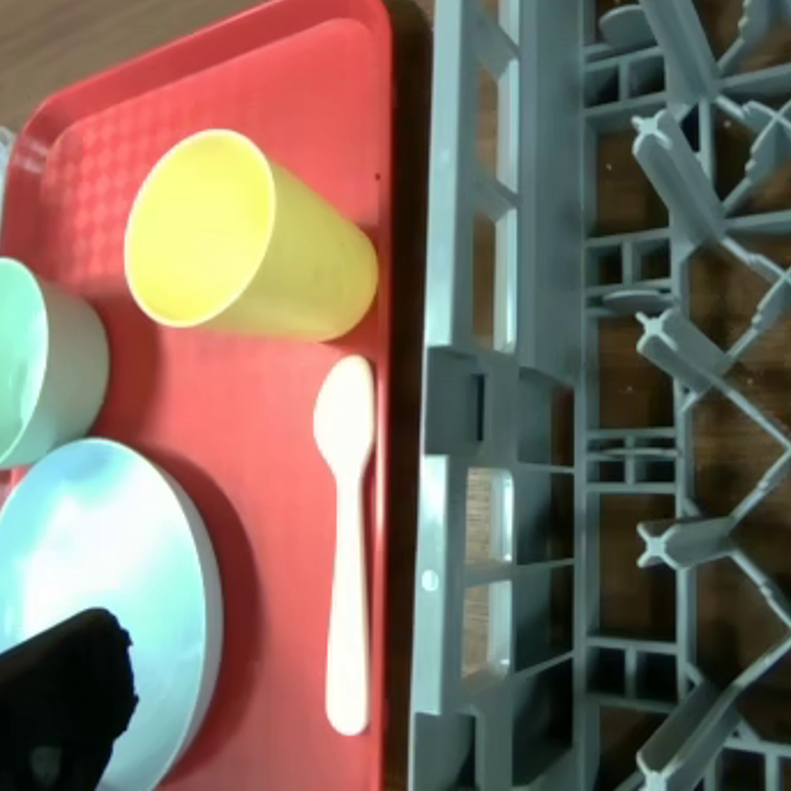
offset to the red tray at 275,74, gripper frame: Left by 11.0 centimetres, up by 5.2 centimetres and forward by 34.8 centimetres
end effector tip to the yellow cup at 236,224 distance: 26.5 centimetres
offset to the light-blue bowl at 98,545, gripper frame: Left by 20.7 centimetres, down by 17.8 centimetres and forward by 25.1 centimetres
